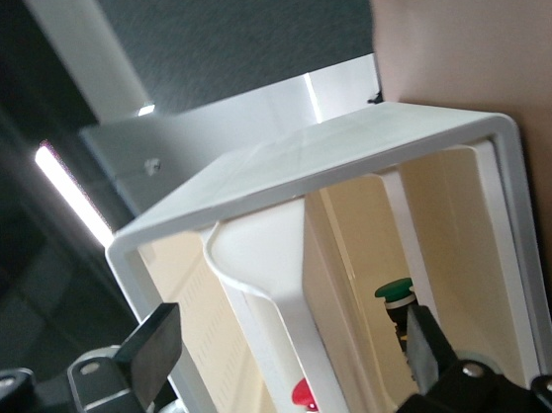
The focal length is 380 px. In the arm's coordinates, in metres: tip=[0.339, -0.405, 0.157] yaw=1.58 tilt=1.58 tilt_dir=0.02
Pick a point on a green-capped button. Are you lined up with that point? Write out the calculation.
Green-capped button: at (396, 289)
Where the gripper would land if lowered straight down: right of the picture
Offset right in the picture ≈ 0.070 m (measured parallel to the ground, though from here the point appears left of the landing spot)
Offset up in the picture ≈ -0.164 m
Picture right, in the arm's axes = (cos(yaw), sin(yaw)) = (cos(1.58), sin(1.58)) = (-0.009, 1.000)
Picture up, in the arm's axes = (-sin(yaw), cos(yaw)) = (-1.000, -0.009)
Move = offset right · picture right + offset up · picture up = 0.070 · (-0.009, 1.000) + (-0.164) · (-1.000, -0.009) = (0.163, 0.071) m
Target = tip + move = (0.339, -0.405) + (0.163, 0.071) = (0.502, -0.334) m
Distance to move = √(0.163² + 0.071²) = 0.178 m
Lined up (within 0.02 m)? 0.178 ≥ 0.02, so no
